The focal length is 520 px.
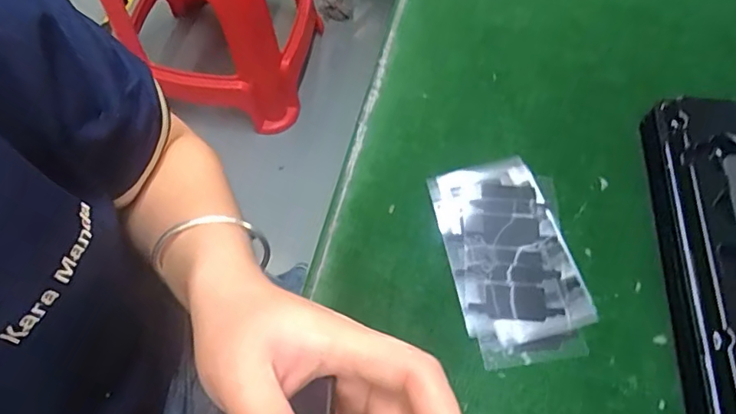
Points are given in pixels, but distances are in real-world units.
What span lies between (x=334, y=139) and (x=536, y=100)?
118.8 centimetres

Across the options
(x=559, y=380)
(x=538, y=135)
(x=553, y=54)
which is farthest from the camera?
(x=553, y=54)

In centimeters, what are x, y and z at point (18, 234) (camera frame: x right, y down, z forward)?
(-15.3, 1.2, 22.5)

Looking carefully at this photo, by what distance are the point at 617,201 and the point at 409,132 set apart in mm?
134

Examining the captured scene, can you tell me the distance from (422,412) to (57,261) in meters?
0.182

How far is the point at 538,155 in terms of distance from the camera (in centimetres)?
32.5

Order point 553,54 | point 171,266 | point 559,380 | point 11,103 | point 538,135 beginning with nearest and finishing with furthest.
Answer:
1. point 11,103
2. point 559,380
3. point 171,266
4. point 538,135
5. point 553,54

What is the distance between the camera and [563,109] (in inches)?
13.56

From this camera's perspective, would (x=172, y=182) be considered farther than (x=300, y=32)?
No

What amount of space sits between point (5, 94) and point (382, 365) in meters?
0.185

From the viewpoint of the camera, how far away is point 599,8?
39.8 cm

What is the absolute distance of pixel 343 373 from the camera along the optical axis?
193 millimetres

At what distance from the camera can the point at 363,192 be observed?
315mm

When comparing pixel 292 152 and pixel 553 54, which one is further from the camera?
pixel 292 152

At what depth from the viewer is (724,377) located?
0.799 ft

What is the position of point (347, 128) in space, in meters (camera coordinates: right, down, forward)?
(-0.059, -0.229, 1.504)

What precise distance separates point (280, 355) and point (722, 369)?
8.24 inches

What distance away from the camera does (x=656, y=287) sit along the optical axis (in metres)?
0.288

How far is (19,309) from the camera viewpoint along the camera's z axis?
0.762 feet

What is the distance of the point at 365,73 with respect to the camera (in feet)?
4.785

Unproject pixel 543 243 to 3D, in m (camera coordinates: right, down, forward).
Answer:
(0.101, 0.021, 0.296)

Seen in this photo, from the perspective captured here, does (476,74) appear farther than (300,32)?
No

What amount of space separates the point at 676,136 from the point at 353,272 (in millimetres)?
206
